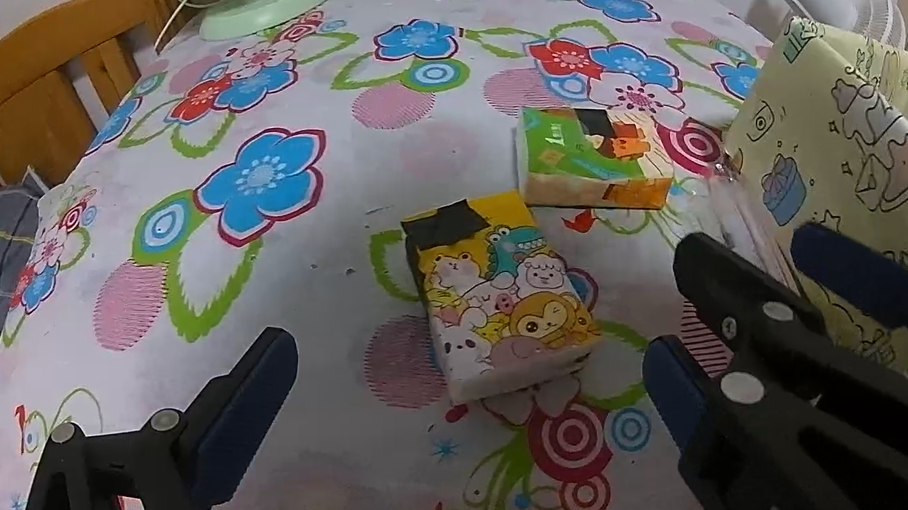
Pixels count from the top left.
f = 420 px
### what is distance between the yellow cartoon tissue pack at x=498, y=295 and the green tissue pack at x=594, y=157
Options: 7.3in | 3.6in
3.6in

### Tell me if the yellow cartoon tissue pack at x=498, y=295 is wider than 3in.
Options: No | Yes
No

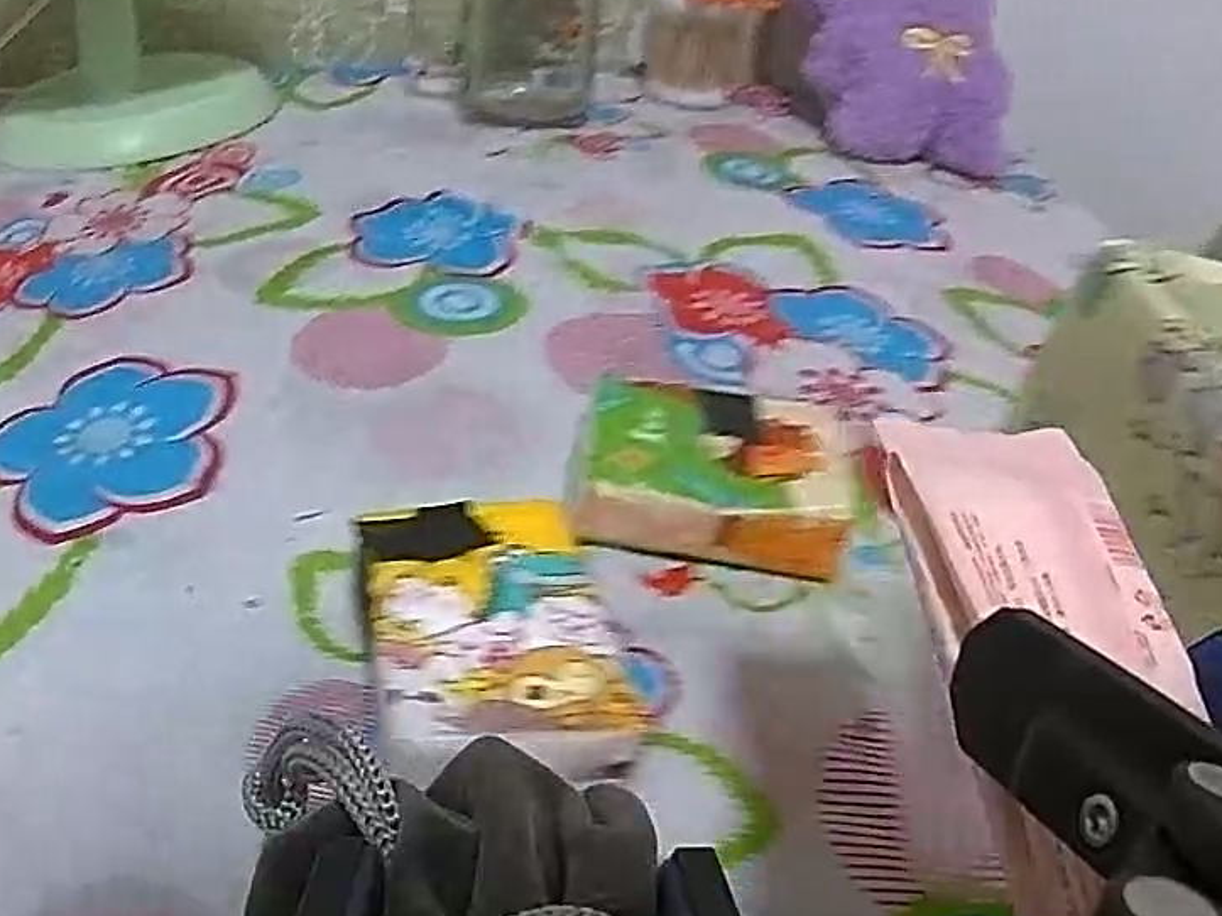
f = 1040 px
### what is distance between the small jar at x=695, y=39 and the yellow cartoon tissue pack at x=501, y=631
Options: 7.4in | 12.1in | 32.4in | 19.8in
19.8in

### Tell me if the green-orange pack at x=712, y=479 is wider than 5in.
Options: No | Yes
No

